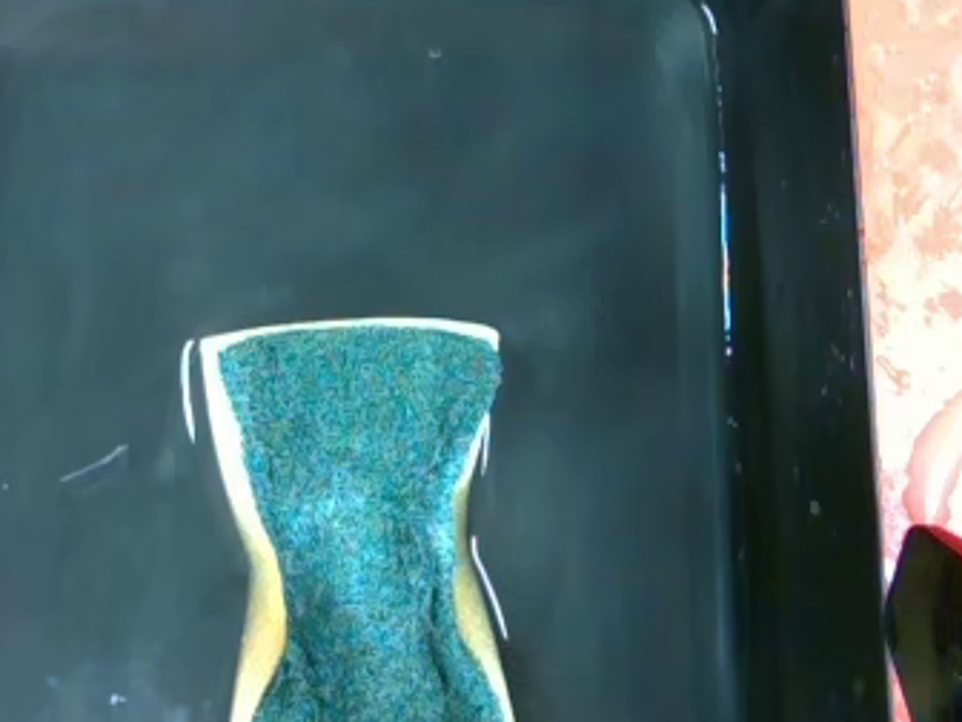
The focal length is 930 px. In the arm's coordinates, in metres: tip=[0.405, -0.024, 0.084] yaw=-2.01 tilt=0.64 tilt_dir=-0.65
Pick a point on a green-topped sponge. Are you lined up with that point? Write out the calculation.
Green-topped sponge: pixel (367, 551)
Where the gripper would land, going straight down: (363, 513)
Error right in the image ≈ 0.002 m
Error up in the image ≈ -0.006 m
Image right, in the arm's axes = (cos(yaw), sin(yaw)) = (cos(-2.01), sin(-2.01)) = (-0.425, -0.905)
Image up, in the arm's axes = (-sin(yaw), cos(yaw)) = (0.905, -0.425)
Move = error right · image right + error up · image up = 0.002 · (-0.425, -0.905) + (-0.006) · (0.905, -0.425) = (-0.006, 0.001) m
Goal = tip + move = (0.405, -0.024) + (-0.006, 0.001) = (0.399, -0.023) m
Length of the move = √((-0.006)² + 0.001²) = 0.006 m
Lined up (within 0.02 m)? 0.006 < 0.02, so yes
